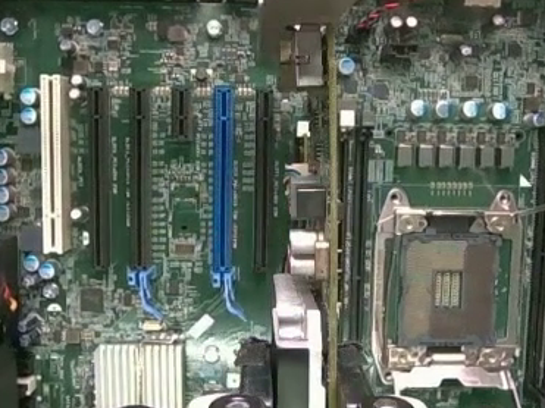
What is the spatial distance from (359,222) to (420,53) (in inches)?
3.54

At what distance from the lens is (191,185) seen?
29.1 centimetres

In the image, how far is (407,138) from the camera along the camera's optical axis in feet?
0.956

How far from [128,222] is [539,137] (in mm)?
213

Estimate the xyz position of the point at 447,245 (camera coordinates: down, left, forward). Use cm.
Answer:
(2.1, -8.9, 29.7)

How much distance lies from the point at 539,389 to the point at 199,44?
0.250m

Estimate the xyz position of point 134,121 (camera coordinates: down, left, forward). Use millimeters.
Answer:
(-41, 68, 281)

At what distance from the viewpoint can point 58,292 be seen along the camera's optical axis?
0.293 m

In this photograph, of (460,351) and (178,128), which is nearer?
(178,128)

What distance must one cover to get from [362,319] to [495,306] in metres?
0.070

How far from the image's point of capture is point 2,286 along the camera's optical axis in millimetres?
248

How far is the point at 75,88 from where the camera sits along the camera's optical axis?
0.901 feet

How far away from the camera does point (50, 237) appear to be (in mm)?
278

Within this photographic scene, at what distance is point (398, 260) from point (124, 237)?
0.140 metres

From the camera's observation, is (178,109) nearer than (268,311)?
Yes

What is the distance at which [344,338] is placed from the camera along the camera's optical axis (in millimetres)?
300

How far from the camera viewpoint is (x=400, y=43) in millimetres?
286

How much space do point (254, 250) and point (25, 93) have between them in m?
0.135

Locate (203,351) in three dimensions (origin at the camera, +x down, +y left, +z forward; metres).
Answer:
(0.076, 0.036, 0.299)

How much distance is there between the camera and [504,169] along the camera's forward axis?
11.62 inches
